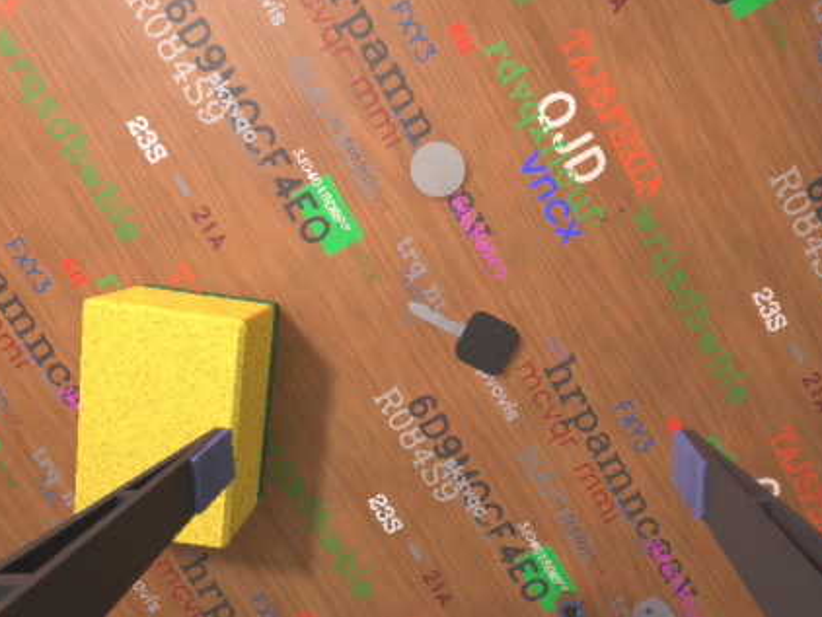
### What's the hand-relative offset to point (x=367, y=8) (cm)?
Left 4.6 cm, then up 14.3 cm, then forward 11.9 cm.

### What's the hand-relative offset to the nut (cm)?
Right 5.0 cm, then down 15.0 cm, then forward 11.7 cm.

### What's the hand-relative offset to the coin (cm)?
Left 1.5 cm, then up 7.3 cm, then forward 11.7 cm.

### What's the hand-relative offset to point (x=223, y=168) (cm)?
Left 11.4 cm, then up 7.4 cm, then forward 11.7 cm.

### Find the left/right offset of the key at (x=476, y=337) relative to the tips of the gripper. (Unit: cm)
Right 0.3 cm.

